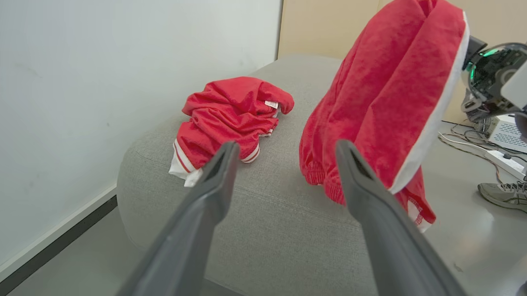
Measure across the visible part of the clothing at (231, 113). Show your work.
Actual size ≈ 22.2 cm
Opposite edges: (185, 179), (257, 78)
Apparent size = sqrt((257 - 185)^2 + (179 - 78)^2) = 124 px
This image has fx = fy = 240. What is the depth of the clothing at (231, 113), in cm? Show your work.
Distance from the camera = focal length * actual size / apparent size = 240 * 22.2 / 124 = 43.0 cm
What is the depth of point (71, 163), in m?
0.543
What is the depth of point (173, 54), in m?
0.766
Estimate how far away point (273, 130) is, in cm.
47.9
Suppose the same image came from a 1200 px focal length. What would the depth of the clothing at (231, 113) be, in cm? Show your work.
Distance from the camera = focal length * actual size / apparent size = 1200 * 22.2 / 124 = 214.8 cm
